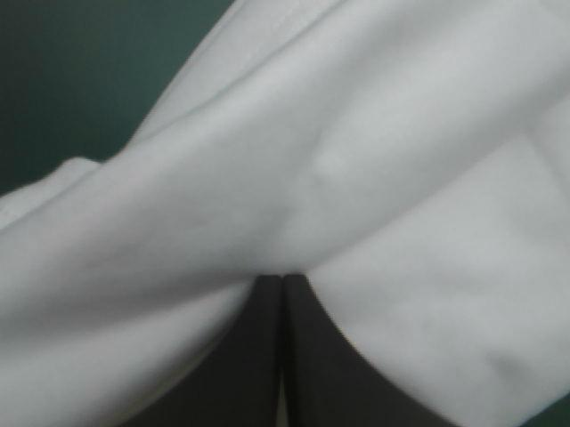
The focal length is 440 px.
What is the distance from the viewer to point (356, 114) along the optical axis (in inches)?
4.77

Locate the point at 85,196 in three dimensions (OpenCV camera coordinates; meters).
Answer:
(-0.046, 0.001, 0.105)

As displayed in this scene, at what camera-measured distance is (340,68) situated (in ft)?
0.380

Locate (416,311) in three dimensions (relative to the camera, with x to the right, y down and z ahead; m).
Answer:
(0.040, 0.036, 0.131)

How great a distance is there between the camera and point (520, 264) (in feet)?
0.448

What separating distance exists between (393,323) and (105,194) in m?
0.088

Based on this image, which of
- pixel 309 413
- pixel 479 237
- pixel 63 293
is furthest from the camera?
pixel 479 237

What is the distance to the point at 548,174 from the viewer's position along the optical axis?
13.9 centimetres

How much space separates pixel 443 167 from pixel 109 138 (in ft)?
0.316

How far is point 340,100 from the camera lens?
0.119 metres

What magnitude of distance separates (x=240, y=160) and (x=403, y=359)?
0.249ft

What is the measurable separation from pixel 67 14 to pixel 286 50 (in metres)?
0.062

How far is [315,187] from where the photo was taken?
12.0cm

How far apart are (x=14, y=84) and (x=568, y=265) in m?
0.171

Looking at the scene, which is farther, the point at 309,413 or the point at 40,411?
the point at 40,411

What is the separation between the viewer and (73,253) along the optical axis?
0.103 meters

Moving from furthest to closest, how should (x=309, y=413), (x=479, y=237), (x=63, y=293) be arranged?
1. (x=479, y=237)
2. (x=63, y=293)
3. (x=309, y=413)

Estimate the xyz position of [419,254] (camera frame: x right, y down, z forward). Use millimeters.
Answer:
(41, 19, 131)

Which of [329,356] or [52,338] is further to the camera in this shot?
[52,338]

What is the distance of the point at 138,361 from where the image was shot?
115 mm

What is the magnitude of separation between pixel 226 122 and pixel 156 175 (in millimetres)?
21

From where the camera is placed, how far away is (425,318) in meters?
0.131

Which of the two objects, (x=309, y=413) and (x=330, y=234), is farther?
(x=330, y=234)
